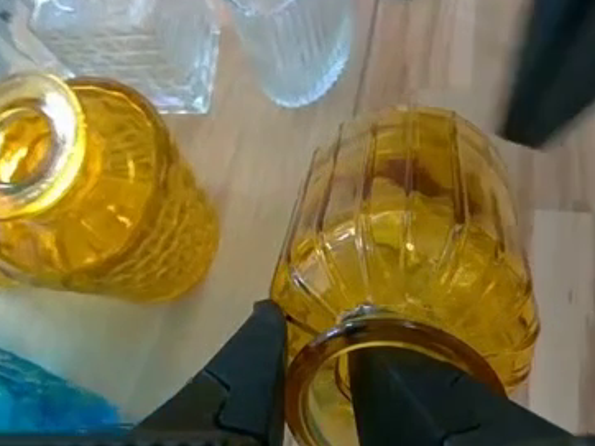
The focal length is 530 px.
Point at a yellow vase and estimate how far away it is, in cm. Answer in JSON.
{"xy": [68, 173], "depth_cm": 14.5}
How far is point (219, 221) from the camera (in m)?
0.237
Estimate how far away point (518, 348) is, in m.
0.105
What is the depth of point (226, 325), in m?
0.224
